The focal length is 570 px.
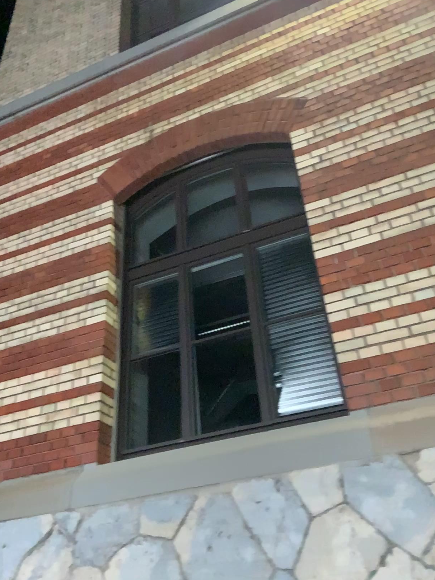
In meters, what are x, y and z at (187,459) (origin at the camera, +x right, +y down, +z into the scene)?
(-0.18, 1.00, 3.43)

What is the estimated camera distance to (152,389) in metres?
4.55

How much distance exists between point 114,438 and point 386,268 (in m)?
2.50

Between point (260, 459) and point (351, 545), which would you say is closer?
point (351, 545)

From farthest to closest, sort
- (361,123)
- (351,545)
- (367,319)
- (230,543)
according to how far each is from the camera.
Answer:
1. (361,123)
2. (367,319)
3. (230,543)
4. (351,545)

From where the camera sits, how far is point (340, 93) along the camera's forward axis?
461 cm

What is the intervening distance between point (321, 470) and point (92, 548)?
143 cm

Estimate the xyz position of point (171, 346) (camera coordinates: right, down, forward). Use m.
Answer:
(-0.36, 0.43, 4.42)

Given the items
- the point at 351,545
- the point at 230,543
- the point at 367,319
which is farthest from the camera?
the point at 367,319

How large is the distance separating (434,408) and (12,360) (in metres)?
3.21

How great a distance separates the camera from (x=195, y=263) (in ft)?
15.4

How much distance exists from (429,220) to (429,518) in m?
1.82

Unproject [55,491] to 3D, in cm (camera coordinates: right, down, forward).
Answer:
(-104, 130, 371)

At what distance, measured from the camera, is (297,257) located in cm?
434

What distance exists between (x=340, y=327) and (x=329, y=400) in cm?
47

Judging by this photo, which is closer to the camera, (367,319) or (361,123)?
(367,319)

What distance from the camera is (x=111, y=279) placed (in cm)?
467

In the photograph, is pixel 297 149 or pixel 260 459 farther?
pixel 297 149

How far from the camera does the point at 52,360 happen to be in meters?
4.42

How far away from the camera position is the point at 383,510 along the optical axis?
2897 mm

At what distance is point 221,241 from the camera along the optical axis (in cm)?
469

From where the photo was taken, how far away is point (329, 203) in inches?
161

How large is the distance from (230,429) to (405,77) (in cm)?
297
